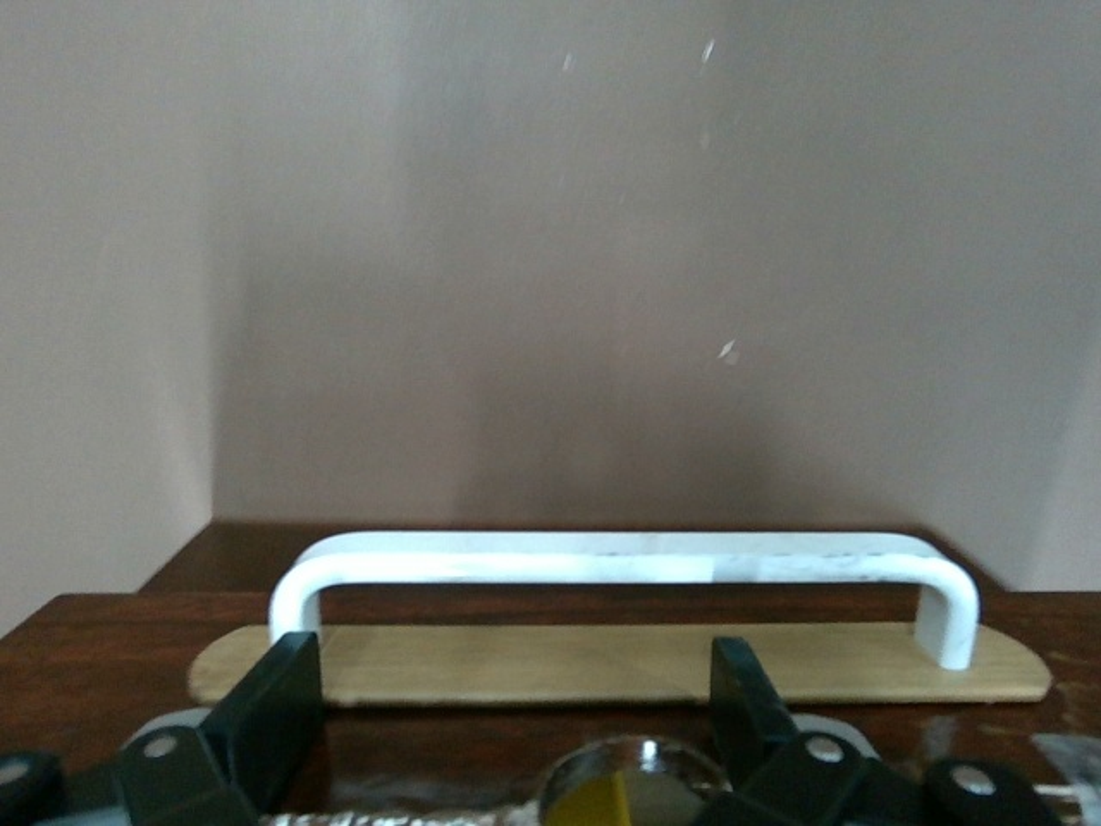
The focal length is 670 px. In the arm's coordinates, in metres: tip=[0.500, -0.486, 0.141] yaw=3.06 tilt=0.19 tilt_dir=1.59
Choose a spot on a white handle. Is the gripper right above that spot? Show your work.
White handle: at (556, 558)
Where the gripper would land: (514, 666)
Gap right in the picture: about 0.011 m
Gap up in the picture: about 0.033 m
Picture right, in the arm's axes = (cos(yaw), sin(yaw)) = (cos(3.06), sin(3.06)) = (-0.997, 0.082)
Picture up, in the arm's axes = (-sin(yaw), cos(yaw)) = (-0.082, -0.997)
Move = gap right * picture right + gap up * picture up = 0.011 * (-0.997, 0.082) + 0.033 * (-0.082, -0.997) = (-0.014, -0.032) m
Target = tip + move = (0.500, -0.486) + (-0.014, -0.032) = (0.486, -0.518) m
Length of the move = sqrt((-0.014)^2 + (-0.032)^2) = 0.035 m
Lined up (within 0.02 m)? 0.035 >= 0.02, so no
